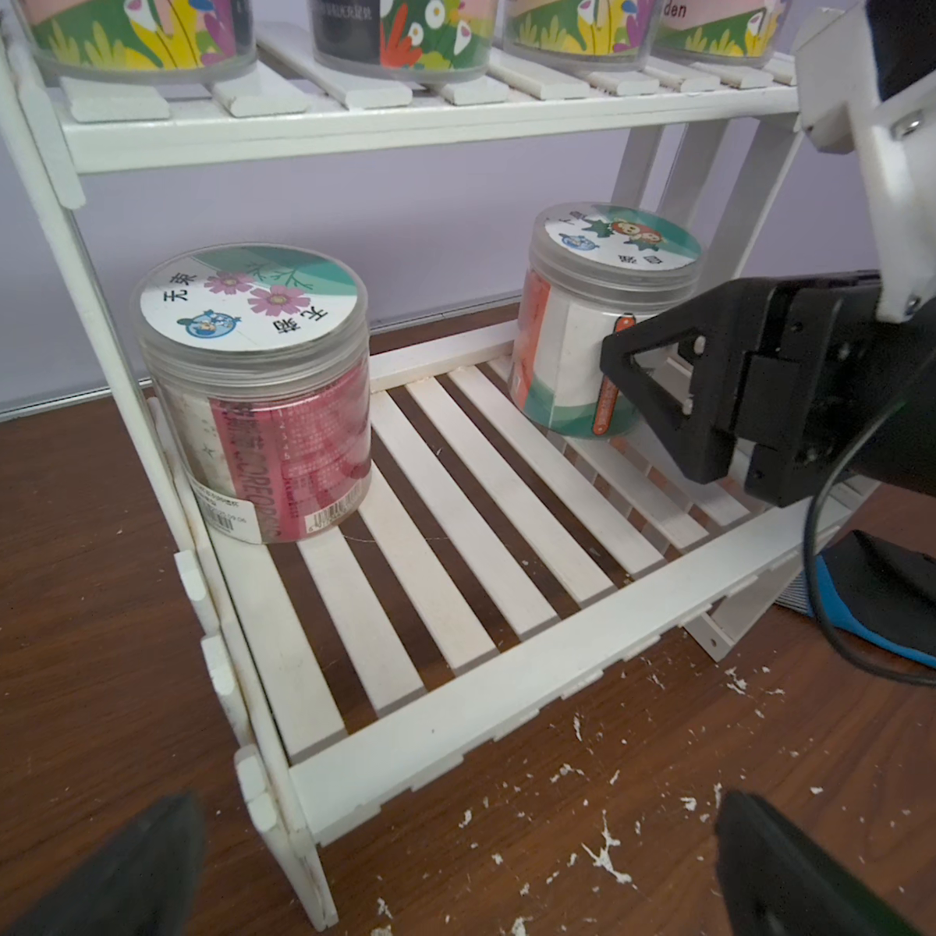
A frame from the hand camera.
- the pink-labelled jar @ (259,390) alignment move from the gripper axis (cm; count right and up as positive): [-6.2, 4.1]
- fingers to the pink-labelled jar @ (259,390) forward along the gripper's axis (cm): 11.2
